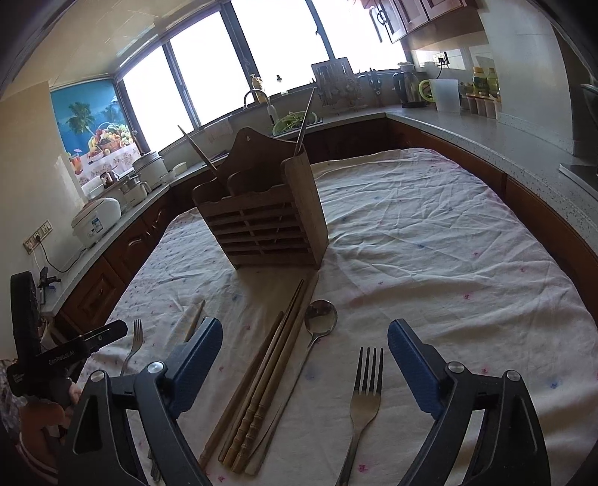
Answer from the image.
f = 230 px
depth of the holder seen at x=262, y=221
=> About 27.1 cm
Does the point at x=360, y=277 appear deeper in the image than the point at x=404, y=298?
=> Yes
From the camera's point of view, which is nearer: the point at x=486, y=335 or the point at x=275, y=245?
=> The point at x=486, y=335
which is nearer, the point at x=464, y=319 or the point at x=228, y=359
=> The point at x=464, y=319
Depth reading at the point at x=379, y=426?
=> About 13.0 cm
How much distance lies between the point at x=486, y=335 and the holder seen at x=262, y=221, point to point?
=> About 27.0 cm
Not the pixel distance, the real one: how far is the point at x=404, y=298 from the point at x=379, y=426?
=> About 12.7 cm
